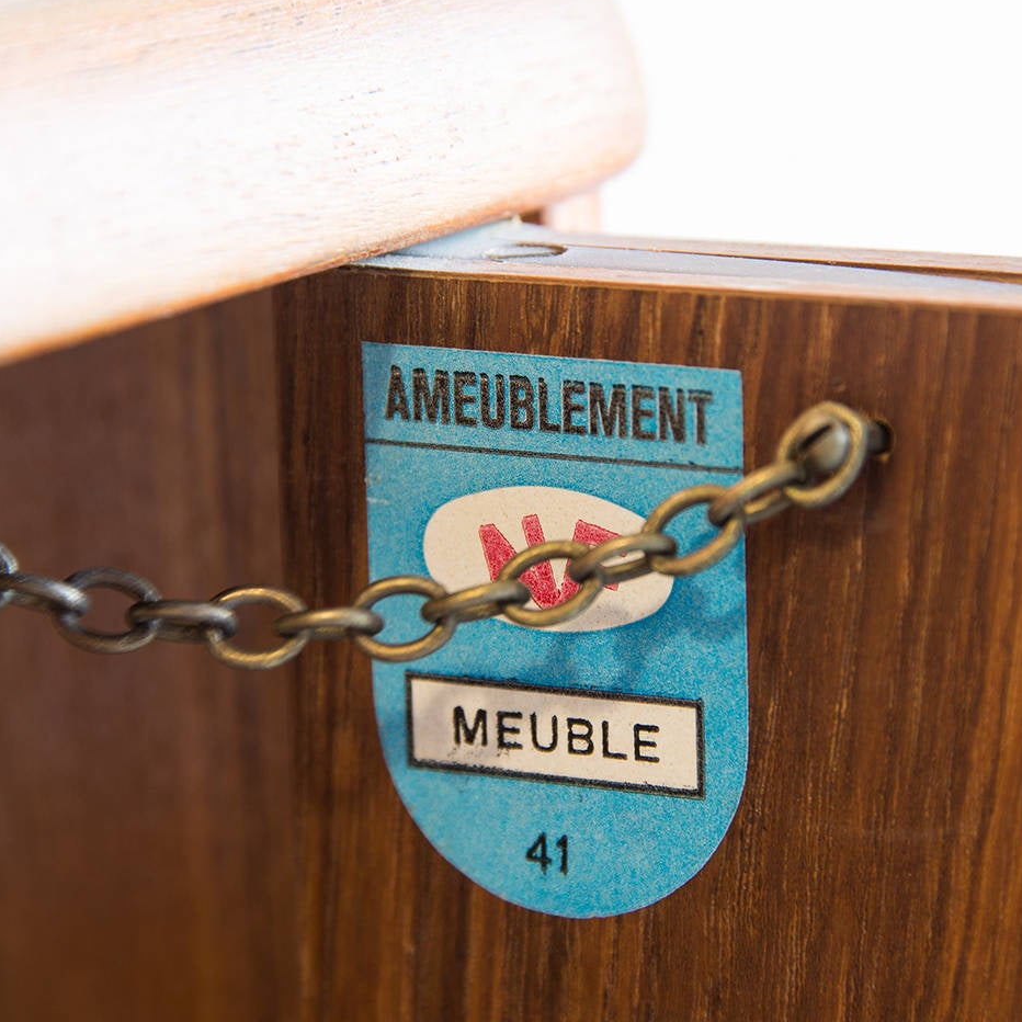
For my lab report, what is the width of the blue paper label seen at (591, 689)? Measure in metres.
Approximately 0.033 metres.
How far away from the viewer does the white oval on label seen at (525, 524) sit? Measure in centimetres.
Approximately 21.2 centimetres.
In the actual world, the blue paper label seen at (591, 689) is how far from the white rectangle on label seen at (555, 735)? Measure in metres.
Approximately 0.006 metres.
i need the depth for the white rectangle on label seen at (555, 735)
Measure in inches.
Approximately 8.5 inches.
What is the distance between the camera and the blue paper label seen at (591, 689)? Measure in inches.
Approximately 8.4 inches.
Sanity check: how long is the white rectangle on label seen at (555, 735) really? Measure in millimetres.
Approximately 26 millimetres.
